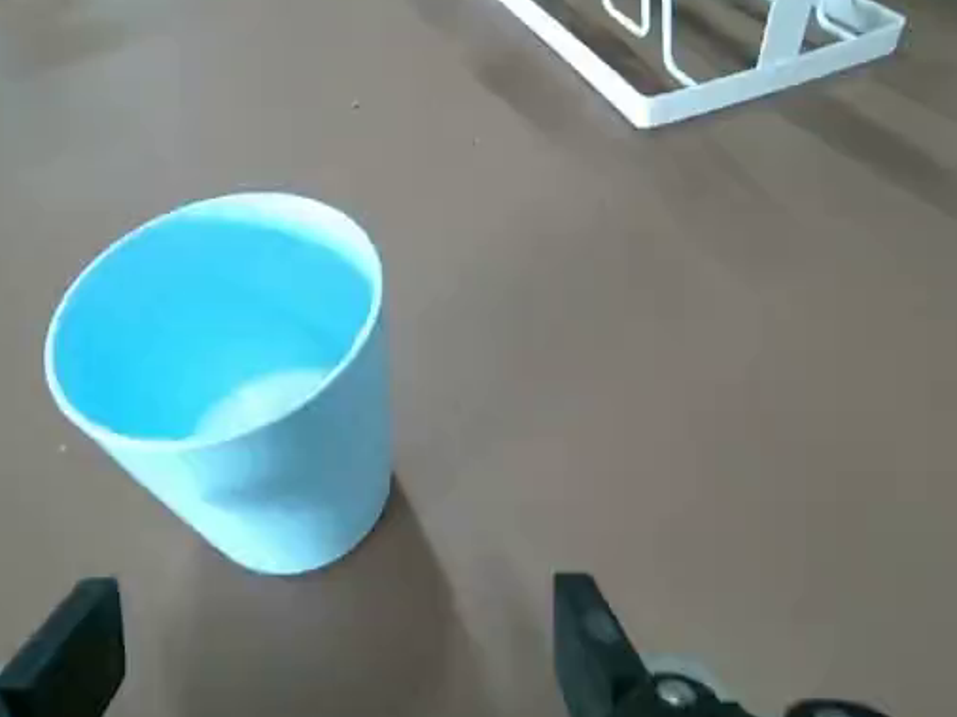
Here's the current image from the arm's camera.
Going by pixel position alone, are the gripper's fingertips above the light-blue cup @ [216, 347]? no
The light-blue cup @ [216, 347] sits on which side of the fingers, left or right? left
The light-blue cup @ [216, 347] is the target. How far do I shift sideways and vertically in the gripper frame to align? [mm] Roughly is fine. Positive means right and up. (-40, 41)
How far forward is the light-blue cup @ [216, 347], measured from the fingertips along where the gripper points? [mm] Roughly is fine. 62
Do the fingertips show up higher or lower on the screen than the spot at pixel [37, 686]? higher
